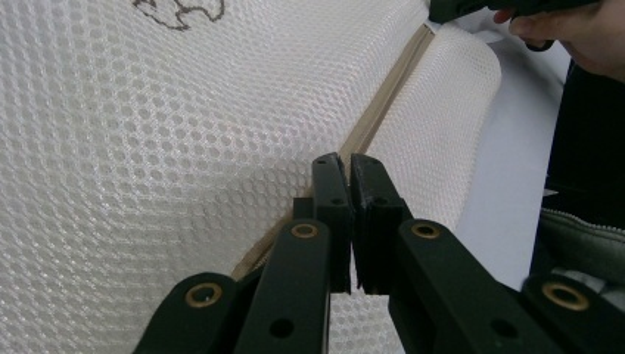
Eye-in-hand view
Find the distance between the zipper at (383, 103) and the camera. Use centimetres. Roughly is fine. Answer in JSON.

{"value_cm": 18}

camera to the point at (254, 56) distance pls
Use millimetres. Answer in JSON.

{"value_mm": 145}

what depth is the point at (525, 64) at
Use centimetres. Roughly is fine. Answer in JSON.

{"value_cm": 32}

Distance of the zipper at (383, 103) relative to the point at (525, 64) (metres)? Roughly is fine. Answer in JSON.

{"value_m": 0.23}

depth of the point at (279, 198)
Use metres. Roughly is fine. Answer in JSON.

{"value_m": 0.12}

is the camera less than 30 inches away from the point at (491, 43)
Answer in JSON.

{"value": true}

